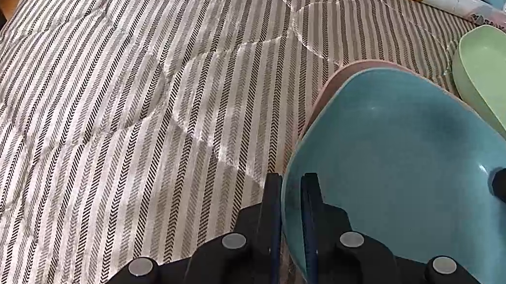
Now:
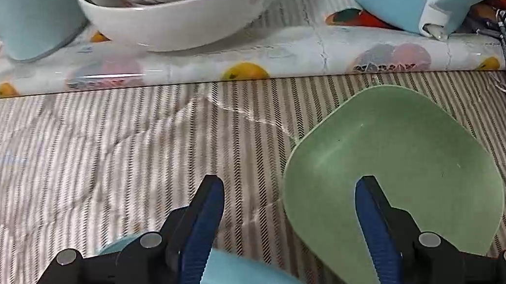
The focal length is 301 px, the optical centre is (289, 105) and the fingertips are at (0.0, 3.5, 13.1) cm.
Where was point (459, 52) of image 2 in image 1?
out of view
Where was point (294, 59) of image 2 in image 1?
out of view
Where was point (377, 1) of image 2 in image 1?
out of view
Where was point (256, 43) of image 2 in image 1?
out of view
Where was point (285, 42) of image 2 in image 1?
out of view
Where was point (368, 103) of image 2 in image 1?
[487, 36]
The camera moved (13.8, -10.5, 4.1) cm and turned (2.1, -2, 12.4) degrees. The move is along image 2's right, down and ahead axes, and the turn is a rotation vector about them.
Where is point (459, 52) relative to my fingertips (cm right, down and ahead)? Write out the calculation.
Same point in image 1: out of view, so can't triangulate
Estimated depth ~ 25.3 cm
Right of the camera ~ 16.3 cm
Down from the camera ~ -5.1 cm
From the fingertips = (right, down, depth) - fingertips = (16.3, -5.1, 25.3) - (0.0, 3.5, 13.1) = (16.3, -8.6, 12.2) cm
Between the fingers? no
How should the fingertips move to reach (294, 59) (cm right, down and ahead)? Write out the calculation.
Same point in image 1: out of view, so can't triangulate
Estimated depth ~ 23.4 cm
Right of the camera = (x - centre x) * depth / focal length = (294 - 289) * 23.4 / 301 = 0.4 cm
Down from the camera = (y - centre y) * depth / focal length = (59 - 105) * 23.4 / 301 = -3.6 cm
From the fingertips = (right, down, depth) - fingertips = (0.4, -3.6, 23.4) - (0.0, 3.5, 13.1) = (0.4, -7.1, 10.3) cm
Between the fingers? no
